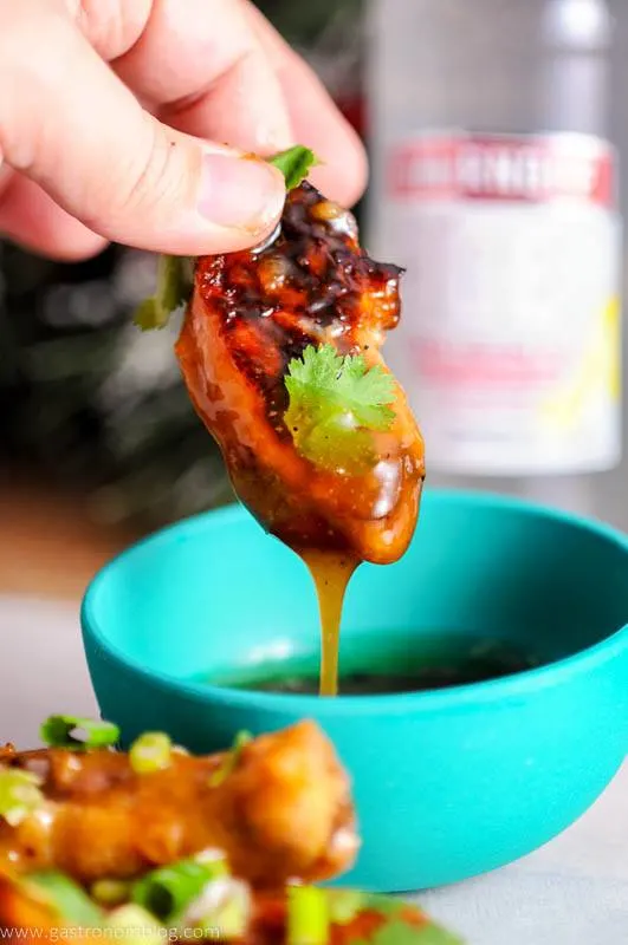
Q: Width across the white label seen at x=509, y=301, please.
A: ~6.9 centimetres
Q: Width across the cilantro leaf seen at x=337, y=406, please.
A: ~2.1 centimetres
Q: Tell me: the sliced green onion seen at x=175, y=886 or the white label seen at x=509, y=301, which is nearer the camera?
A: the sliced green onion
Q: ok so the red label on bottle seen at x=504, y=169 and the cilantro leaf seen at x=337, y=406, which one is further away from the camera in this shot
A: the red label on bottle
